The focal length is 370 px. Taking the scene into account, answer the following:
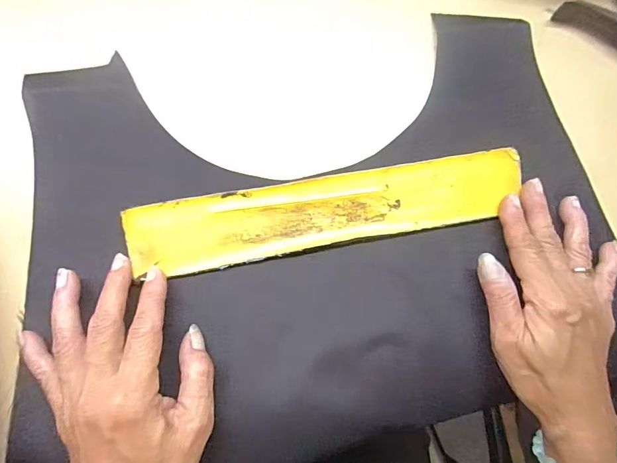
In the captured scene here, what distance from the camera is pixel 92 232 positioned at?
0.824 feet

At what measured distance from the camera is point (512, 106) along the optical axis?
0.934ft

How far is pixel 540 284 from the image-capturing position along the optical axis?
0.233 m

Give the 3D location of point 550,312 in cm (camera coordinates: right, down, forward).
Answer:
(14.5, 4.8, 22.7)

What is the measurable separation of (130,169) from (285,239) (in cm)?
12.0

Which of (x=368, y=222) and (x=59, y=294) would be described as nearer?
(x=59, y=294)

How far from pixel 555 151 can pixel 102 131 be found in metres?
0.323

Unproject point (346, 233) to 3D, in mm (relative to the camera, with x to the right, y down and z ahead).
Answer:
(25, 1, 248)

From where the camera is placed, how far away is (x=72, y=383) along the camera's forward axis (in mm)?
198

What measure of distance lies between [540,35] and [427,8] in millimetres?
92

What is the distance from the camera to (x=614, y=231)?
0.279 m

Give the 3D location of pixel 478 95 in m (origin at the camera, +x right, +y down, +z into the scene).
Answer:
(0.128, -0.102, 0.283)

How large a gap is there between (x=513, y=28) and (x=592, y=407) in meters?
0.262

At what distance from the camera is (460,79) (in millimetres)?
280

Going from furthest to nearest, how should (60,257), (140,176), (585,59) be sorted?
(585,59) > (140,176) > (60,257)

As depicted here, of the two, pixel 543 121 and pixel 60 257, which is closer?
pixel 60 257

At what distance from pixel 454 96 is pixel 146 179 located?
235mm

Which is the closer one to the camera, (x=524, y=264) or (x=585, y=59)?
(x=524, y=264)

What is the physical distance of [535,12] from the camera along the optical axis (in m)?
0.288

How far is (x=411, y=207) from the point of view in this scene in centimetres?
26.0

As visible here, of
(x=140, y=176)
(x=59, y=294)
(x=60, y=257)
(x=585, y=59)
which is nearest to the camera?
(x=59, y=294)

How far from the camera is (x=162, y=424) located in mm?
192

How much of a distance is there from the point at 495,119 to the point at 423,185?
8.2 cm
